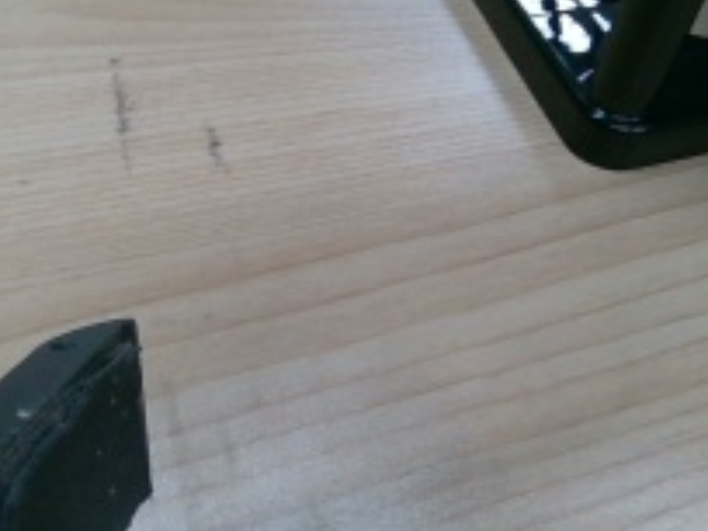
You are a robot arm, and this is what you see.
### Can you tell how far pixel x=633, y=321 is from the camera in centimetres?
16.1

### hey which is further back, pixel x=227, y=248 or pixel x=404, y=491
pixel x=227, y=248

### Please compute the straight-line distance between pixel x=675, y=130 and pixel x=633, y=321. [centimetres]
5.2

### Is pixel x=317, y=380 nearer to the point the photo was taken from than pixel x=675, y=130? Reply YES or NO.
YES

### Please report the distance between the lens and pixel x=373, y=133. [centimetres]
19.2

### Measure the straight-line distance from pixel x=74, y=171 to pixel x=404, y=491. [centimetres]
10.7

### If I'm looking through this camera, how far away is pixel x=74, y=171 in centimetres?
17.9

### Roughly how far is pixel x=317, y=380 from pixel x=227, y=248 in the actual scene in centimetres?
3.9

